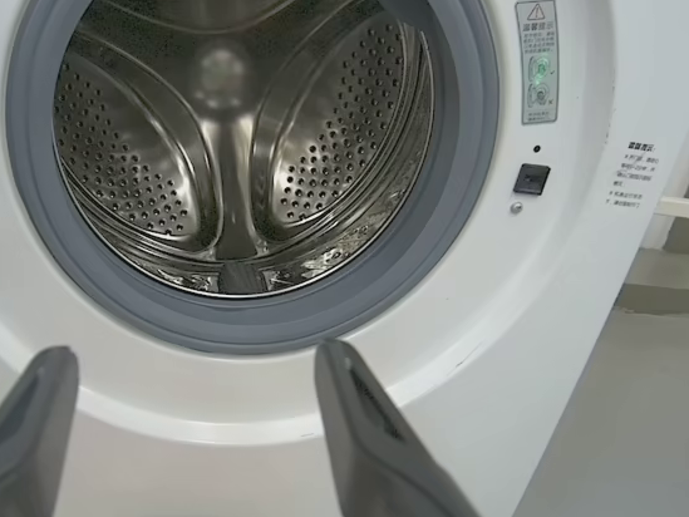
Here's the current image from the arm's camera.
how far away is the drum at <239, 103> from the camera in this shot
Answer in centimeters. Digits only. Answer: 69.5
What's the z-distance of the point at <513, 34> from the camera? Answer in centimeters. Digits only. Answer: 40.8
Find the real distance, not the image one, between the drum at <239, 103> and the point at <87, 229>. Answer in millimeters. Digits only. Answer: 342
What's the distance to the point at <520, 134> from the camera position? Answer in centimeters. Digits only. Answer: 44.3
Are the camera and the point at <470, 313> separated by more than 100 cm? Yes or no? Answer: No
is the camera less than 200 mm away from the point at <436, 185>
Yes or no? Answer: No
